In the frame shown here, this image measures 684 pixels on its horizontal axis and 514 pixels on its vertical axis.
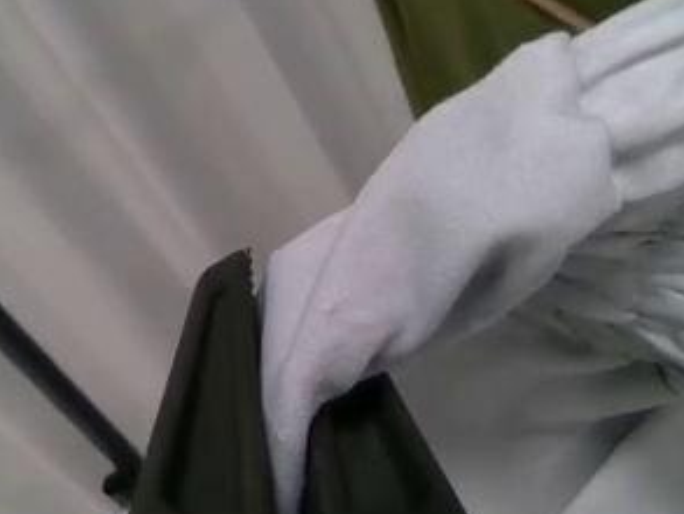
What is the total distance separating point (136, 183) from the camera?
102.2 centimetres

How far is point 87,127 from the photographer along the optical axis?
94.7cm

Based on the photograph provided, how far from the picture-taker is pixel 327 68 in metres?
1.081

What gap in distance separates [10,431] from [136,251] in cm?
35.8

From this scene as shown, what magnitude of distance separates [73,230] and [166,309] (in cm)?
20.6

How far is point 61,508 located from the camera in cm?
124.2

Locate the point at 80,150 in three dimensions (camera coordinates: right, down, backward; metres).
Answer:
(-0.347, -0.141, -0.961)

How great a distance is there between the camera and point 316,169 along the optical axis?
3.780 ft

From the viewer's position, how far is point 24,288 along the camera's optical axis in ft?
3.351

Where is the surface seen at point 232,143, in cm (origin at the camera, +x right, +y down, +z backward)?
(-16.2, -16.0, -107.0)

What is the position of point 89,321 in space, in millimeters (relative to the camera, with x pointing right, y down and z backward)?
(-387, 97, -1102)

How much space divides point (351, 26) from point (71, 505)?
35.81 inches

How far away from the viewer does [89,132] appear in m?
0.952

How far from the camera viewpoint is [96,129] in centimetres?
95.5

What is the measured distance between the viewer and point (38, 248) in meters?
0.999
